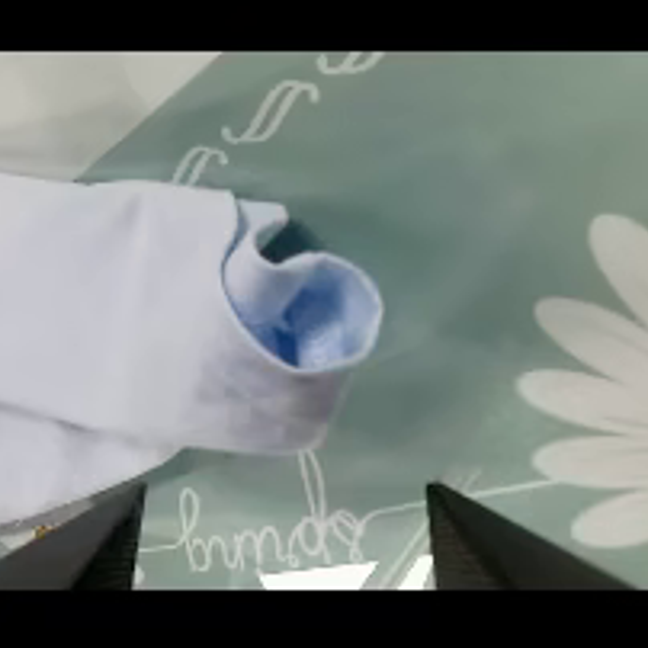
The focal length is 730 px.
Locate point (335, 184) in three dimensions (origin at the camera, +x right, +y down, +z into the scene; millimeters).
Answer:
(3, -37, 196)

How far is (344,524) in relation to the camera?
0.241 meters

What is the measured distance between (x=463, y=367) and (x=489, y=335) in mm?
12

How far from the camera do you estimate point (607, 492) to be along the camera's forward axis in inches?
7.41

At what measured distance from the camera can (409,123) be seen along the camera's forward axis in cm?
17.9

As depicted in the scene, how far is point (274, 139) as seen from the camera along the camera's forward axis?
7.87 inches

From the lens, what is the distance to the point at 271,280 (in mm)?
212

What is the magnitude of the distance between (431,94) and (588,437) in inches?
3.60

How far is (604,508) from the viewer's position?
19.0cm

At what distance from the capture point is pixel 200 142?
0.214 m

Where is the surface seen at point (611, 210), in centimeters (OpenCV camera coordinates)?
(6.1, -2.4, 16.3)

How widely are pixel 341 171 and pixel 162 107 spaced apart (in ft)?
0.201

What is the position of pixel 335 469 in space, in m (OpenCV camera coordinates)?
(0.004, 0.047, 0.234)

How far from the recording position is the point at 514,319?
0.184 metres

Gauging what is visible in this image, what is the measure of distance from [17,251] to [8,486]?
12.9cm

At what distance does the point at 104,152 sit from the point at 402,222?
4.14 inches

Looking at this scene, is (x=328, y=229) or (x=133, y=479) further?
(x=133, y=479)

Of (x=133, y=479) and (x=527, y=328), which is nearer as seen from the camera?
(x=527, y=328)

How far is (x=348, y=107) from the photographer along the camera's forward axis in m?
0.185

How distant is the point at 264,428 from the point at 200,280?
0.053 m

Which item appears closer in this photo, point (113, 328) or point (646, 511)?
point (646, 511)
